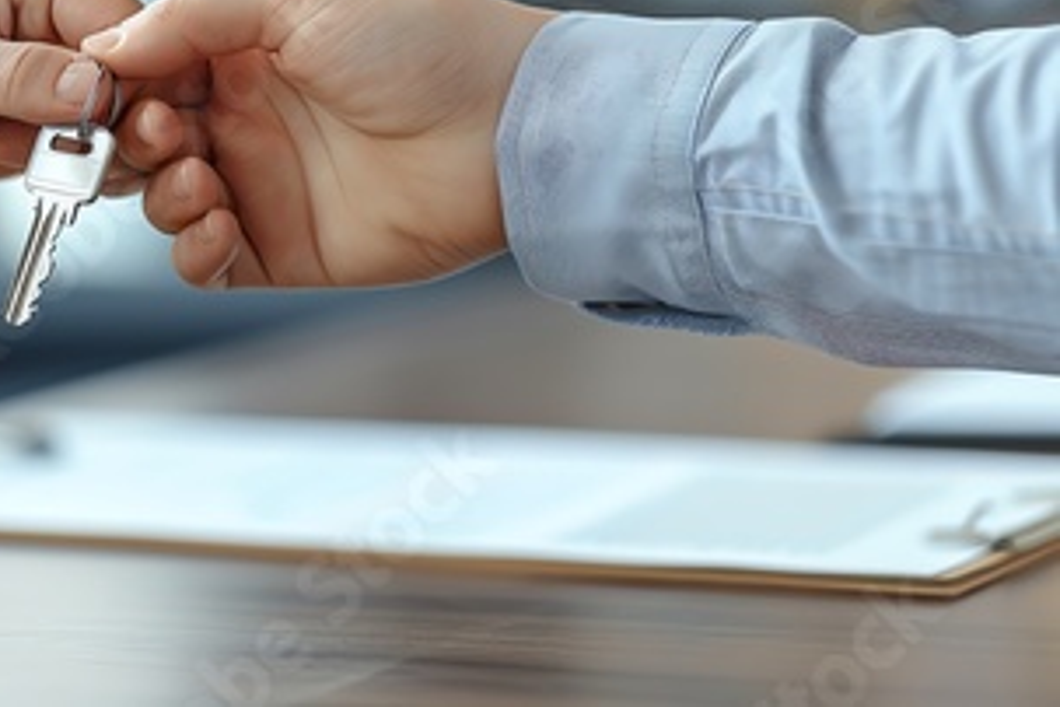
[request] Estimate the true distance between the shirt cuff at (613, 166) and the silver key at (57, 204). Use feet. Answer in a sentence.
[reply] The Euclidean distance from the shirt cuff at (613, 166) to the silver key at (57, 204) measures 0.5 feet.
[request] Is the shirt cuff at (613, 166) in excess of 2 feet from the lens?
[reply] yes
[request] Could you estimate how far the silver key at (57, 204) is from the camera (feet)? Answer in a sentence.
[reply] The range from the camera to the silver key at (57, 204) is 4.2 feet.
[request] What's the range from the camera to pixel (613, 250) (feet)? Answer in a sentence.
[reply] Pixel (613, 250) has a depth from the camera of 4.1 feet.
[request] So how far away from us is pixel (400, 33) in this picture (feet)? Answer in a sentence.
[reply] The distance from the camera to pixel (400, 33) is 4.3 feet.
